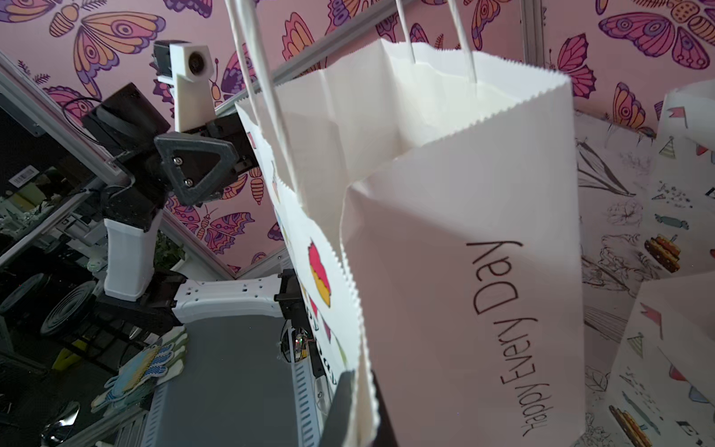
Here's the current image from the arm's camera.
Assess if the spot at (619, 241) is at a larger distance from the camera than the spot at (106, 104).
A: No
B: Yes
B
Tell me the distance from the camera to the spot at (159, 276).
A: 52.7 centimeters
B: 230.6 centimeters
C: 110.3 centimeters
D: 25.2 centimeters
A
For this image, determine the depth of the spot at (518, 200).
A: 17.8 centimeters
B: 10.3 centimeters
B
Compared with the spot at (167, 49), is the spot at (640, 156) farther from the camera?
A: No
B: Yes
B
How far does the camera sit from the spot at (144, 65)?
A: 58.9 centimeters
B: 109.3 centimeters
A
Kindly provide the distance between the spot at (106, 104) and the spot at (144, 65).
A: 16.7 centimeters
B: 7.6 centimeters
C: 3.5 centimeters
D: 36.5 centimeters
D
